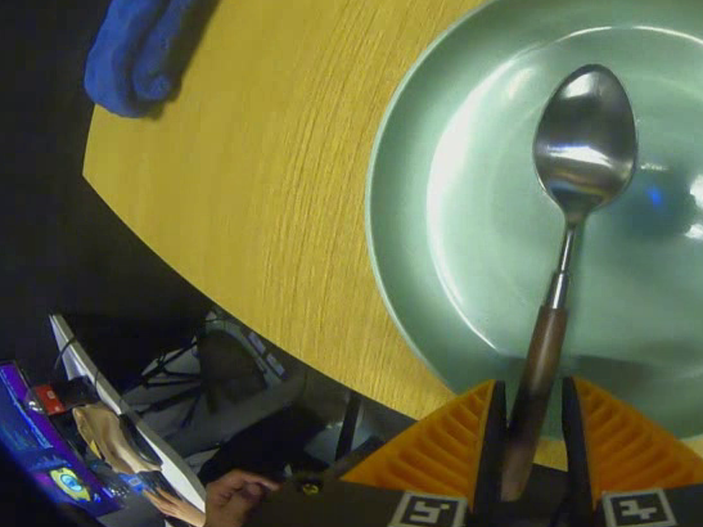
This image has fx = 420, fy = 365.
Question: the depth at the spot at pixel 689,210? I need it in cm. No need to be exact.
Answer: 12cm

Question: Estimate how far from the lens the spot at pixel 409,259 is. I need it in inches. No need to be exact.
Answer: 7in

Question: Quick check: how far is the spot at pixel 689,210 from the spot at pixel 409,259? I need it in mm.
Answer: 116mm

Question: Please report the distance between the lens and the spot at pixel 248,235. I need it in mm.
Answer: 266mm

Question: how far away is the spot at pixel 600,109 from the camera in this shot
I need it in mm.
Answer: 122mm

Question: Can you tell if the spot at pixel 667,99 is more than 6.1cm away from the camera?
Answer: Yes

